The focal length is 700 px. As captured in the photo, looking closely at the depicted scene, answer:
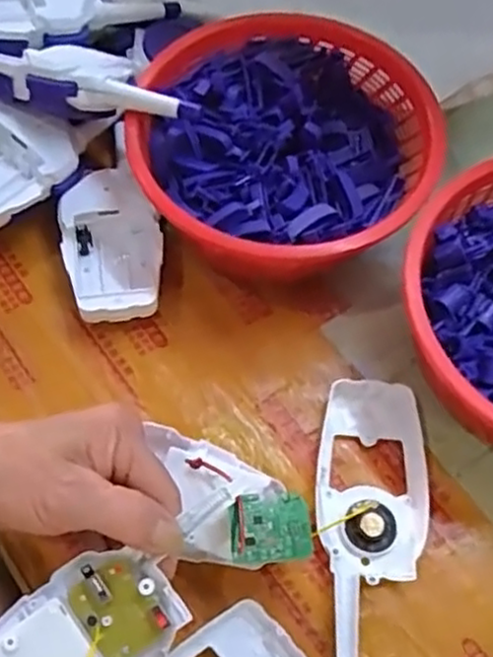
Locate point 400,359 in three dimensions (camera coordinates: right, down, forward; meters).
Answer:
(0.093, 0.021, 0.443)

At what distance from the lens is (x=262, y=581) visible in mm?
377

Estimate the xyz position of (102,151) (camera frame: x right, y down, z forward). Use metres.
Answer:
(-0.107, -0.127, 0.511)

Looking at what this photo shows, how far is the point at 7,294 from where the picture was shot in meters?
0.446

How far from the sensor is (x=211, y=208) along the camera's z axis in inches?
16.56

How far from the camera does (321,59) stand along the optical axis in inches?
18.62

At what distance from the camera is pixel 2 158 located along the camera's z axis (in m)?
0.439

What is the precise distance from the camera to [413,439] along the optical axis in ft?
1.356

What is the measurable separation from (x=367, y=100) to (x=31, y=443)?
318 mm

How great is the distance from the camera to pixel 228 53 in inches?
18.21

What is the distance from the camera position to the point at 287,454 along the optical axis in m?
0.409

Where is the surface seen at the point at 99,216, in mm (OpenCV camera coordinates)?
(-95, -70, 442)

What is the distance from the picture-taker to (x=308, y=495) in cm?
39.7
